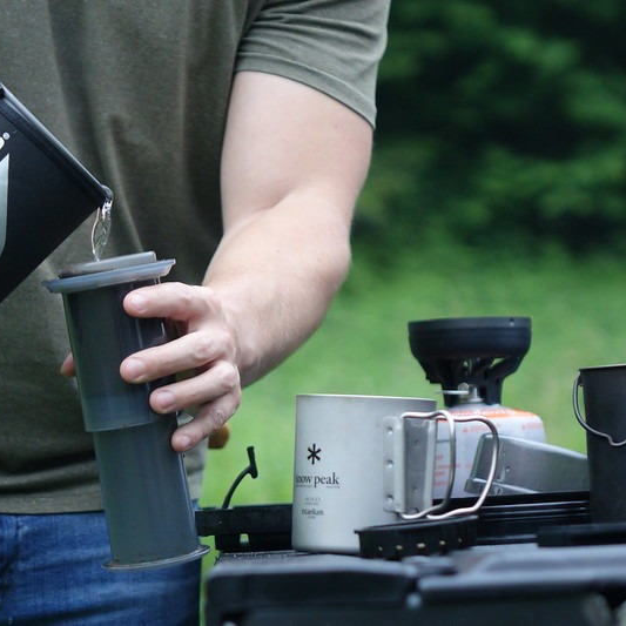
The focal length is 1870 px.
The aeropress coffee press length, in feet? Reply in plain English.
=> I'd guess 0.7ft.
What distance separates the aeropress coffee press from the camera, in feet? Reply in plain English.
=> I'd say 4.0ft.
